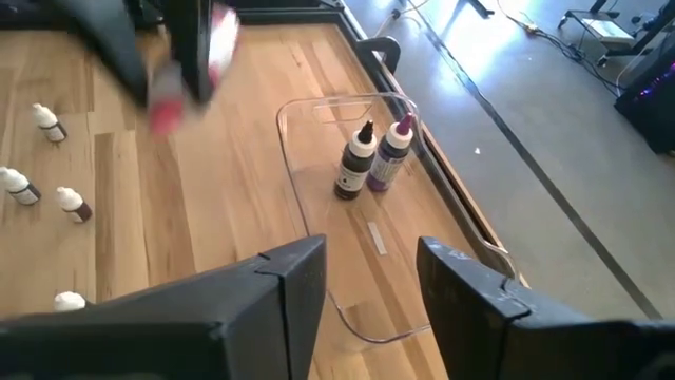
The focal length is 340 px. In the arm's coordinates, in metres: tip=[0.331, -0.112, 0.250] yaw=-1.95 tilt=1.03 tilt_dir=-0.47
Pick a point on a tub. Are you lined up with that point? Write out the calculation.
Tub: pixel (306, 211)
Where the gripper would land if lowered vertically: below the image
Error right in the image ~ -0.018 m
Error up in the image ~ 0.180 m
Image right, in the arm's axes = (cos(yaw), sin(yaw)) = (cos(-1.95), sin(-1.95)) = (-0.370, -0.929)
Image up, in the arm's axes = (-sin(yaw), cos(yaw)) = (0.929, -0.370)
Move = error right * image right + error up * image up = -0.018 * (-0.370, -0.929) + 0.180 * (0.929, -0.370) = (0.174, -0.050) m
New position = tip + move = (0.331, -0.112) + (0.174, -0.050) = (0.505, -0.162) m
Length of the move = sqrt(0.174**2 + (-0.050)**2) = 0.181 m
Lined up (within 0.02 m)? 0.181 >= 0.02, so no
